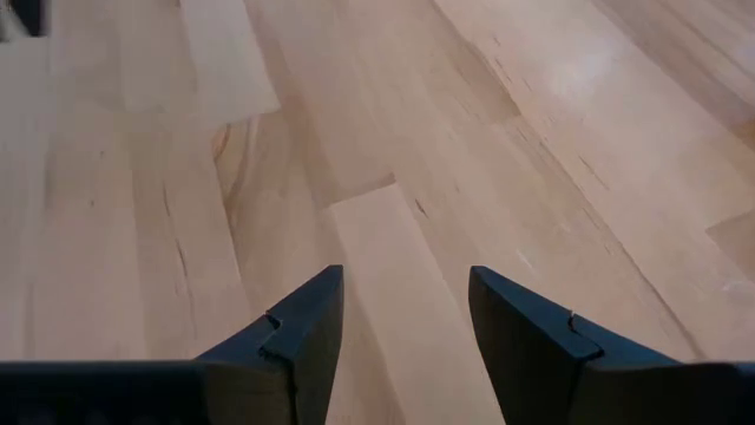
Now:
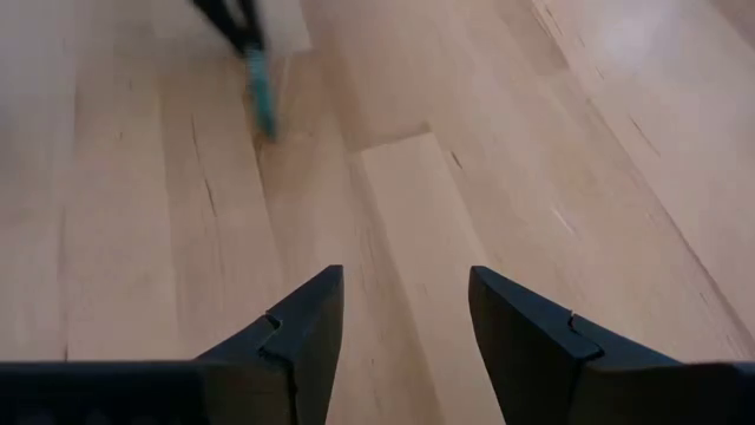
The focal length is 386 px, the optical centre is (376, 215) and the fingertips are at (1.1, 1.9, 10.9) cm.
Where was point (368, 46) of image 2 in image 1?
[333, 104]
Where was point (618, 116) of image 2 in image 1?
[570, 157]
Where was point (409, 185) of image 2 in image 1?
[378, 236]
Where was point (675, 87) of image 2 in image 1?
[620, 128]
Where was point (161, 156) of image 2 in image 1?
[132, 222]
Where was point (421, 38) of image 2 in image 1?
[383, 94]
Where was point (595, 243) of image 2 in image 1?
[557, 281]
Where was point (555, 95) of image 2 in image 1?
[509, 140]
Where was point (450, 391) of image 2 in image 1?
out of view
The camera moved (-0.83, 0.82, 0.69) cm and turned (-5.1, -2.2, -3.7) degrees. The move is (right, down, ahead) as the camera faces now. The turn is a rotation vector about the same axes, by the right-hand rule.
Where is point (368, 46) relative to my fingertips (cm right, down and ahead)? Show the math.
In image 1: (333, 104)
Lens distortion: small
Without the rotation = (333, 104) rotated by (5.1, 2.2, 3.7) degrees = (355, 64)
Parallax in y = 64 − 46 = 18 px
Pixels from centre = 64 − 215 = -151 px
Depth = (focal length × move down − pixels from centre × move ahead) / parallax = (386 × 0.82 − (-151) × 0.69) / 18 = (316.52 − (-104.19)) / 18 = 420.71 / 18 = 23.4 cm
Right of the camera = (x − centre x) × depth / focal length = (368 − 376) × 23.4 / 386 = -0.5 cm
Down from the camera = (y − centre y) × depth / focal length = (46 − 215) × 23.4 / 386 = -10.2 cm
Offset = (right, down, depth) − fingertips = (-0.5, -10.2, 23.4) − (1.1, 1.9, 10.9) = (-1.6, -12.1, 12.5) cm
Would closing now pinch that exact spot? no
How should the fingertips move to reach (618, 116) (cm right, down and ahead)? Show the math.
In image 1: (570, 157)
Lens distortion: small, but the point shifts too little to triangulate reliably
Depth ≈ 20.5 cm
Right of the camera ≈ 13.0 cm
Down from the camera ≈ -5.3 cm
Offset = (right, down, depth) − fingertips = (13.0, -5.3, 20.5) − (1.1, 1.9, 10.9) = (11.9, -7.2, 9.6) cm
Would closing now pinch that exact spot? no
